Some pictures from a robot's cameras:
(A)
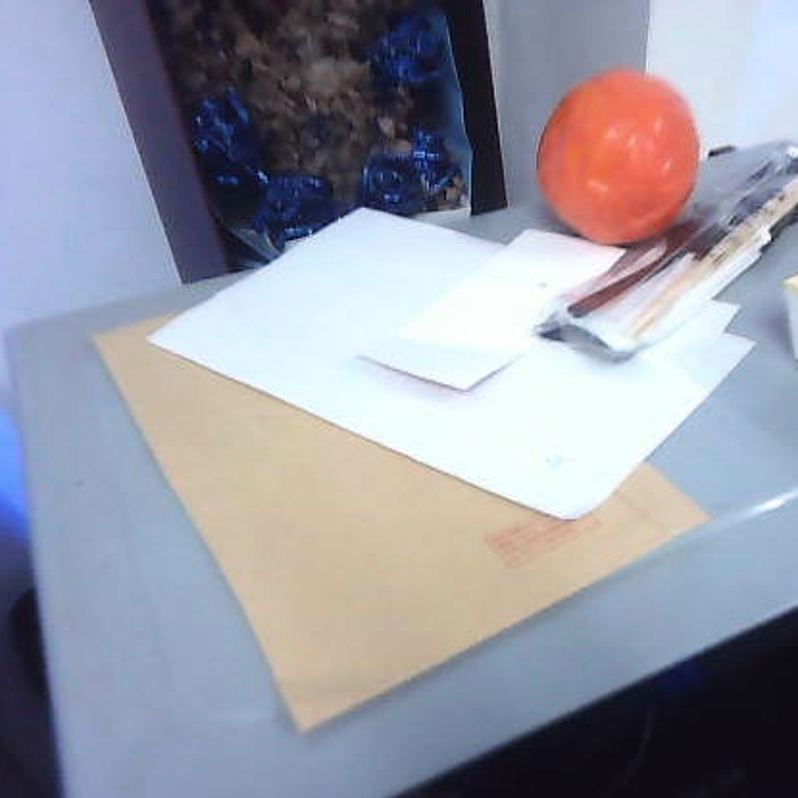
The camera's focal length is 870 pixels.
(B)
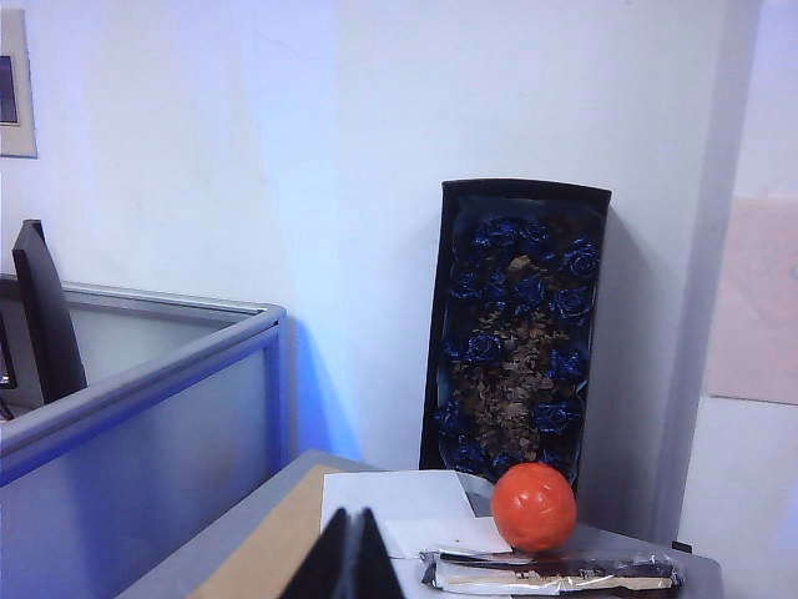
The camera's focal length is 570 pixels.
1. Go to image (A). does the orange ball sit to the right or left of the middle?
right
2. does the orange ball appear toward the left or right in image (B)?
right
